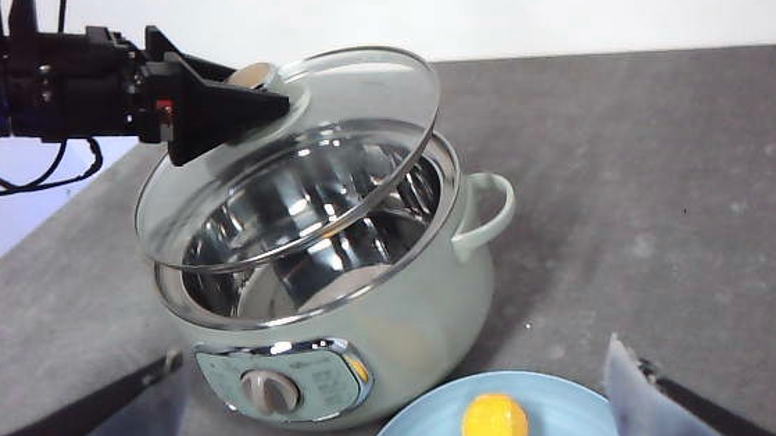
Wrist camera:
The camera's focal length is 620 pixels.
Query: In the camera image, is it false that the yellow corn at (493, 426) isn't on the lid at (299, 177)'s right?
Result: yes
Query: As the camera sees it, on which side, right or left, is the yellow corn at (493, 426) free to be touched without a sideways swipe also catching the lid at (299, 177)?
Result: right
